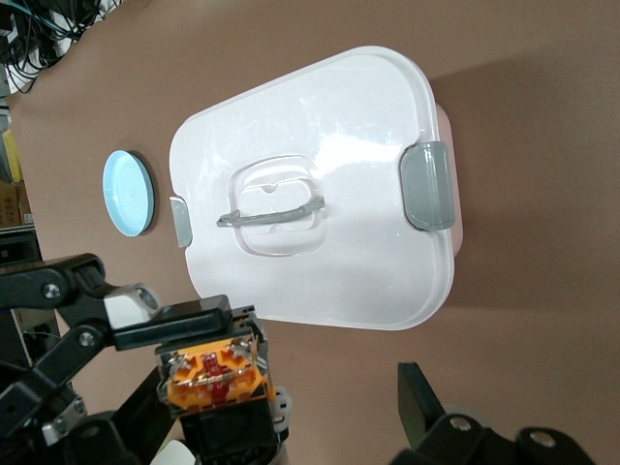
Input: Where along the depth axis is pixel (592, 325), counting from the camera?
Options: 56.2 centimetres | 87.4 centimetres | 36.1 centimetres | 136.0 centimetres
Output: 36.1 centimetres
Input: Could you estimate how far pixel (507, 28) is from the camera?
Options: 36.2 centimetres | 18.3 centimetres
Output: 36.2 centimetres
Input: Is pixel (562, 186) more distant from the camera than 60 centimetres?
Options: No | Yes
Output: No
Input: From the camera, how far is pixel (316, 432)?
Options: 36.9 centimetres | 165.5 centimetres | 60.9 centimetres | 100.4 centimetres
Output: 60.9 centimetres
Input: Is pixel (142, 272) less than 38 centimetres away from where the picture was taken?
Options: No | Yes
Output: No
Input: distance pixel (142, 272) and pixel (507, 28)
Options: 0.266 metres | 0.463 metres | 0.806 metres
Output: 0.806 metres
